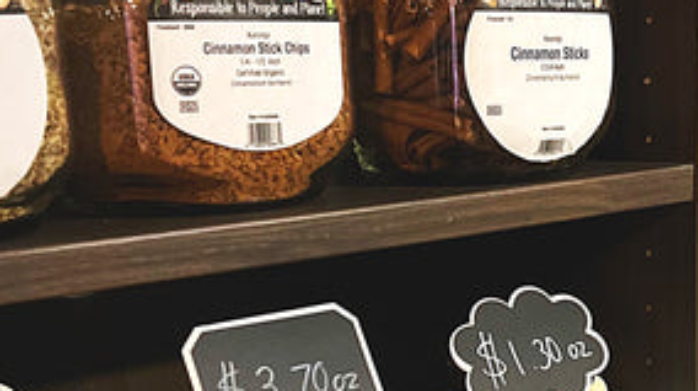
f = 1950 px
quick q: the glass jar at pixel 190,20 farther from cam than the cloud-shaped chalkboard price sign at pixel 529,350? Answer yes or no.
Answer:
No
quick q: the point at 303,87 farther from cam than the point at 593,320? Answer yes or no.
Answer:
No
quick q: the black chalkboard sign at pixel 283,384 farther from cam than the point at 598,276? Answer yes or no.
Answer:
No
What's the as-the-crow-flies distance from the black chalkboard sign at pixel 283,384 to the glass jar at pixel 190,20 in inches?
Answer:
7.9
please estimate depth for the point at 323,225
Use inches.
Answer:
35.7
